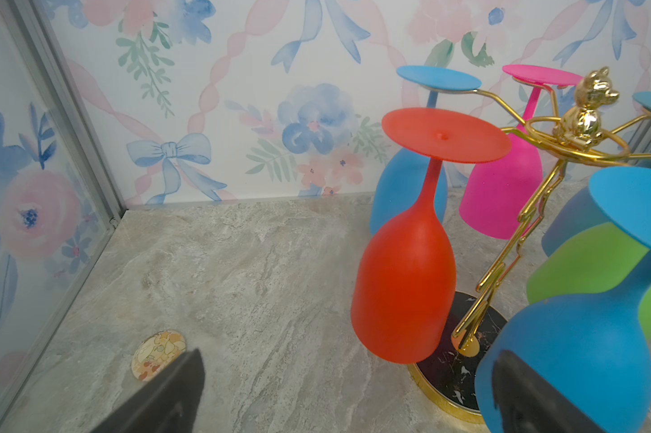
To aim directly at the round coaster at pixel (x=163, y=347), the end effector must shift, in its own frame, down.
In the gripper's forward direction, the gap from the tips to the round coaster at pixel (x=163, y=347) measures 197mm.
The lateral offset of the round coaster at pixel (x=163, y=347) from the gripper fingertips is 223mm to the left.
